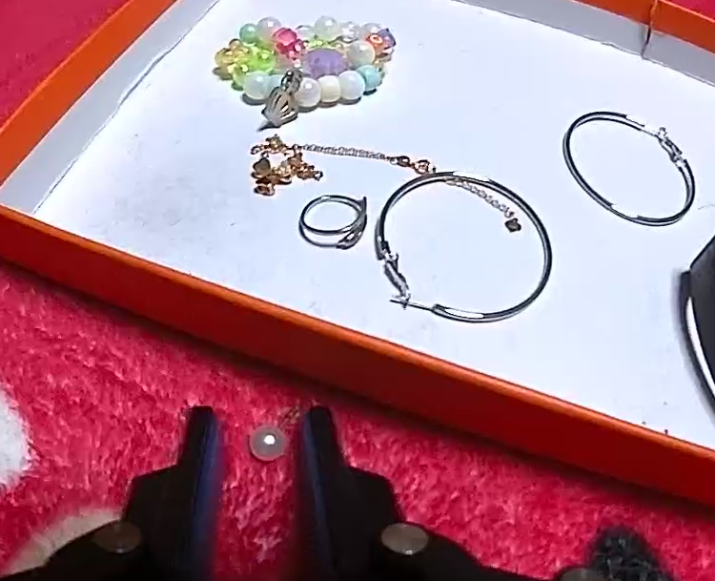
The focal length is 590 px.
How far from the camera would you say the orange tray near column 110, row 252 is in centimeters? Around 11.3cm
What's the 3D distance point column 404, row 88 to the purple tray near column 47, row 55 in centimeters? Not visible
